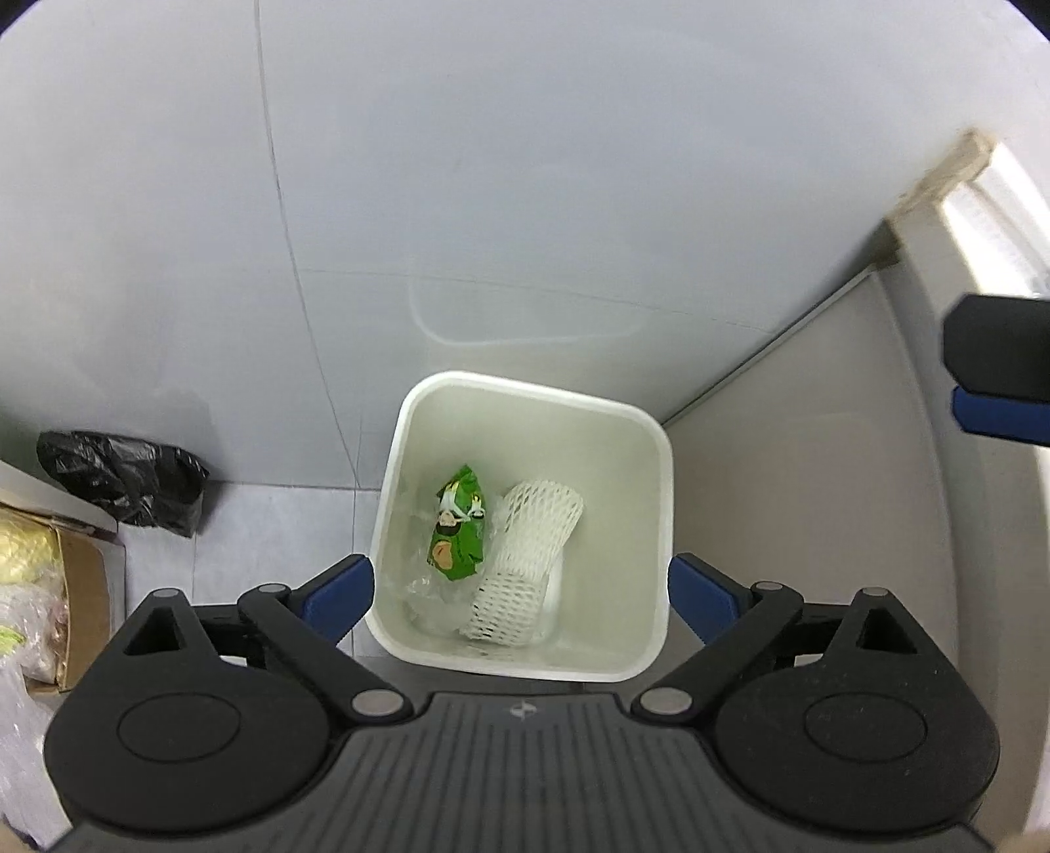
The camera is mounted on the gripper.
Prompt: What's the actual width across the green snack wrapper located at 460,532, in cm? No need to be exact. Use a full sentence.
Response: The true width of the green snack wrapper located at 460,532 is 4 cm.

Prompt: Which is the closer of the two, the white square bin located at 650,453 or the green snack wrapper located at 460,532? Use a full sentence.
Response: Checking the white square bin located at 650,453 against the green snack wrapper located at 460,532, the one with less depth is the white square bin.

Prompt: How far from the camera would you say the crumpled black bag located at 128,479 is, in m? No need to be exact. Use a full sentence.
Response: The estimated depth of the crumpled black bag located at 128,479 from the camera is 0.46 m.

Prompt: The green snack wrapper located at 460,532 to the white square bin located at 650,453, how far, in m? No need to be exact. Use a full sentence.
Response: The distance of the green snack wrapper located at 460,532 from the white square bin located at 650,453 is about 0.17 m.

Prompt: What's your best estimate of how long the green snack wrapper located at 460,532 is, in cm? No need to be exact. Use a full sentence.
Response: The true length of the green snack wrapper located at 460,532, not its pixel size, is 10 cm.

